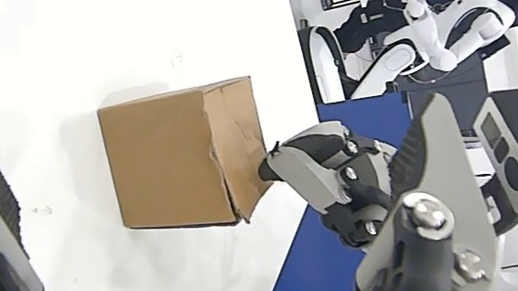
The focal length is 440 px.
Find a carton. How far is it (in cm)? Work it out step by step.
Location: (163, 158)
Opposite edges: (173, 91), (201, 226)
Apparent size = sqrt((201 - 173)**2 + (226 - 91)**2) = 138 px
Actual size ~ 8.5 cm
Depth = focal length * actual size / apparent size = 440 * 8.5 / 138 = 27.1 cm
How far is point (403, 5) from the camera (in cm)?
253.8
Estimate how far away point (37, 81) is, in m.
0.25
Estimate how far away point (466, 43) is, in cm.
218.3
